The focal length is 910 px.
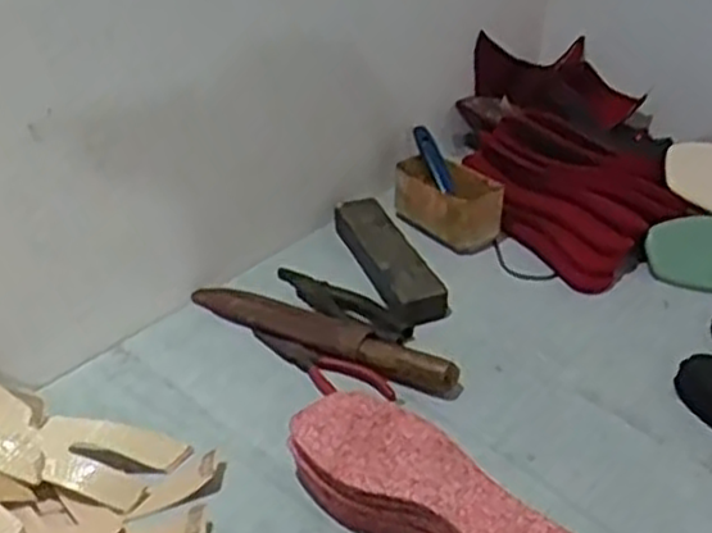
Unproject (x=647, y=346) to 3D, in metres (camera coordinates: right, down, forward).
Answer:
(0.285, 0.078, 0.883)

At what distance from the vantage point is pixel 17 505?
2.264ft

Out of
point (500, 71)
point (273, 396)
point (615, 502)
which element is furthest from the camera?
point (500, 71)

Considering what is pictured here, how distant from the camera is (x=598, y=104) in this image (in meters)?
1.129

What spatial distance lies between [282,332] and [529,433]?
0.251m

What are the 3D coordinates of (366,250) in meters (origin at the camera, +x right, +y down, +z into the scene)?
(0.011, -0.017, 0.979)

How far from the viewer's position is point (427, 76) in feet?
3.761

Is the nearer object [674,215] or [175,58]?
[175,58]

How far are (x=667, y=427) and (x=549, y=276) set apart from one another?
0.234 metres

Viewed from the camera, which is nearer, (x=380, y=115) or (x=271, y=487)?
(x=271, y=487)

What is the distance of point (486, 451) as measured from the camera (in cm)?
77.2

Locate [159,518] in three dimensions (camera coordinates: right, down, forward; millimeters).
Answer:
(-148, 190, 696)

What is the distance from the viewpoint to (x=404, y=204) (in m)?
1.051

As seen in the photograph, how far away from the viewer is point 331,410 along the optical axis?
72.5 centimetres

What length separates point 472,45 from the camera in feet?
3.700

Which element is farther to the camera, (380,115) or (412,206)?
(380,115)

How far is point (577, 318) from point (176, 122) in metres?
0.442

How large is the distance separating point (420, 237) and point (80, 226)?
14.57 inches

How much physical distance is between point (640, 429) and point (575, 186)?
1.123 feet

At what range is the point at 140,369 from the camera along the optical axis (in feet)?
2.807

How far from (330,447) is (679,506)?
280mm

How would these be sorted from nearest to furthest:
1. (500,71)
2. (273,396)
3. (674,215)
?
(273,396) < (674,215) < (500,71)

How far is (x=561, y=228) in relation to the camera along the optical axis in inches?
39.45
